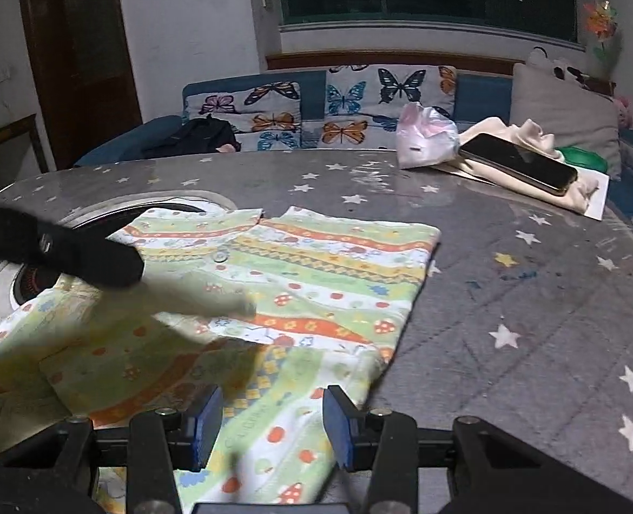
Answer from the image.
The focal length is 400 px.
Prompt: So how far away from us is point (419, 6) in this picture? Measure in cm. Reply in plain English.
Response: I'd say 226 cm.

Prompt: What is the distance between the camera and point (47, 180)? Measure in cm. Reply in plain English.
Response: Roughly 73 cm.

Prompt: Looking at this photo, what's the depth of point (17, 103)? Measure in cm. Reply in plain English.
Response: Depth: 222 cm.

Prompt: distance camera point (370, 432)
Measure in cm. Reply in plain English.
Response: Its depth is about 9 cm.

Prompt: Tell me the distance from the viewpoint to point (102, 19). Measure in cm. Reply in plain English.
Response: Approximately 206 cm.

